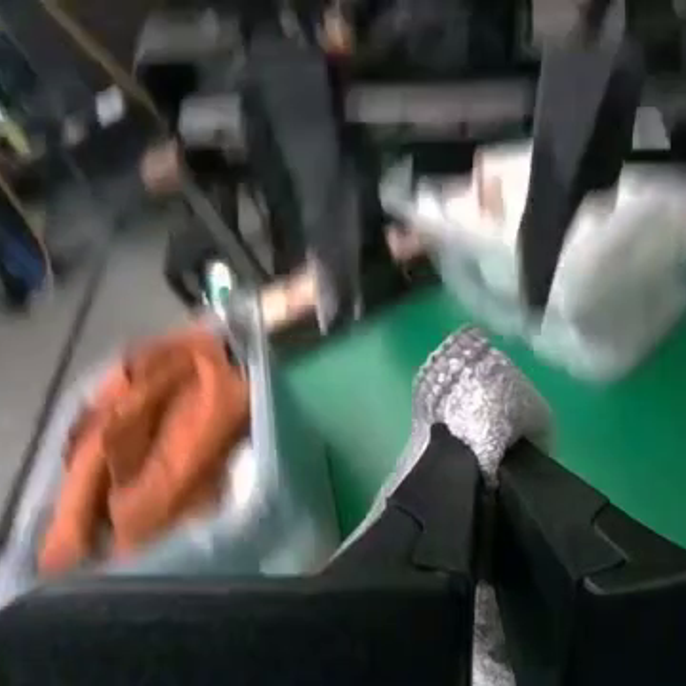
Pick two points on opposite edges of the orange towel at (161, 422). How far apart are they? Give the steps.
True span ≈ 16.7 cm
Opposite edges: (110, 540), (201, 331)
Span in the image = √((201 − 110)² + (540 − 331)²) = 228 px
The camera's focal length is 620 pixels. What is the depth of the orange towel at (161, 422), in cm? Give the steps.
Depth = focal length × true span ÷ span in the image = 620 × 16.7 ÷ 228 = 45.4 cm
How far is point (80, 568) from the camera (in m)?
0.38
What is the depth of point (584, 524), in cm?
6.8
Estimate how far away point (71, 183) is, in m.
4.57
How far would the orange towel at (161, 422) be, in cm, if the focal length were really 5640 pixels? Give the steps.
Depth = focal length × true span ÷ span in the image = 5640 × 16.7 ÷ 228 = 413.1 cm
